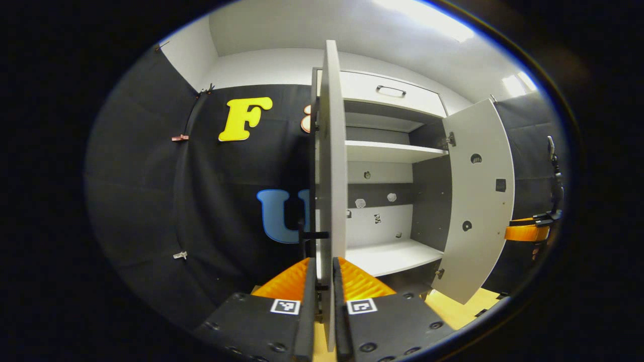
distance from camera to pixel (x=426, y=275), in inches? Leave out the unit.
20.1
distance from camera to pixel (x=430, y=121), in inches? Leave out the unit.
20.7
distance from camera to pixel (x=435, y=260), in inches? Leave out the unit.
19.0
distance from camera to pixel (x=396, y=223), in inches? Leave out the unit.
28.9
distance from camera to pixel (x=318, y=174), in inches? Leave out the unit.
15.6
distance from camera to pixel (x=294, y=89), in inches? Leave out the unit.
30.6
